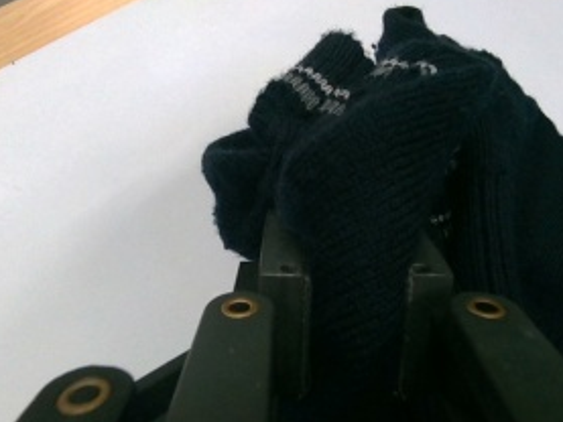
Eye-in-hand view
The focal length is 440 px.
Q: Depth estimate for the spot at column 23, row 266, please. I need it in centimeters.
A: I'd estimate 23.4 centimetres.
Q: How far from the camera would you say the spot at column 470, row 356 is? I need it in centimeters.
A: That's 6.3 centimetres.
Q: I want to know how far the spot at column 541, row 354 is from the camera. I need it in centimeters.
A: Roughly 6.1 centimetres.
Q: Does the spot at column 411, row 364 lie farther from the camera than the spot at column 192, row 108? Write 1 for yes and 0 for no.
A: 0
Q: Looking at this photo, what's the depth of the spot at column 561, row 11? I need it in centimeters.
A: Approximately 34.7 centimetres.
